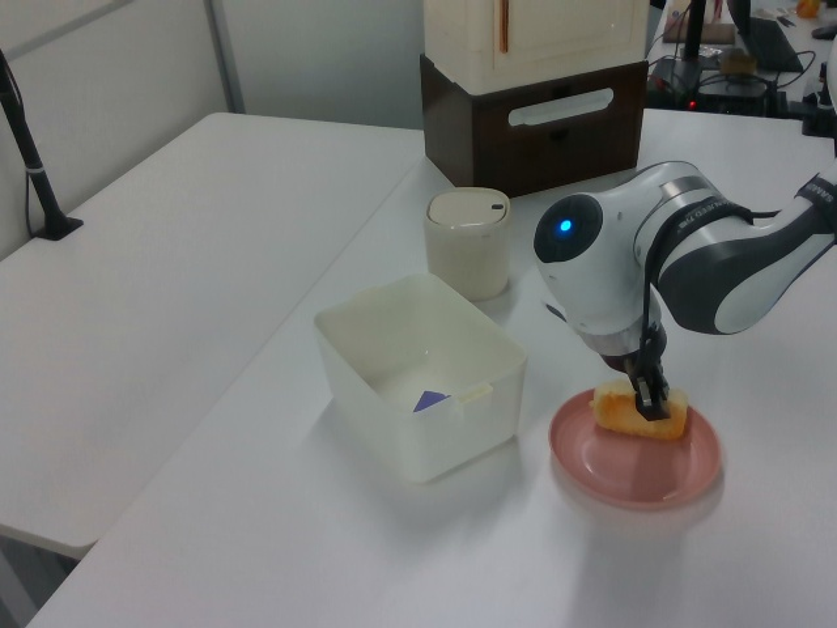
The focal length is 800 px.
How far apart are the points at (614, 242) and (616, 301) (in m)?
0.066
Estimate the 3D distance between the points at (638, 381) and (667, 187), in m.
0.249
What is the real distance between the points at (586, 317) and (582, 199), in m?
0.120
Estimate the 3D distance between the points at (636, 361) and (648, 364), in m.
0.018
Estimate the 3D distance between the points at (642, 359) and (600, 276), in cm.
16.9
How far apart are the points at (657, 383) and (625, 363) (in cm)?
10.0
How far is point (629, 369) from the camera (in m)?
0.860
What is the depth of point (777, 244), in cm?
65.3
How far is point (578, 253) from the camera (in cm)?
69.8
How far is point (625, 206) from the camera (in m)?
0.711
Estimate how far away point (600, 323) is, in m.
0.778
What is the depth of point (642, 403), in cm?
88.4
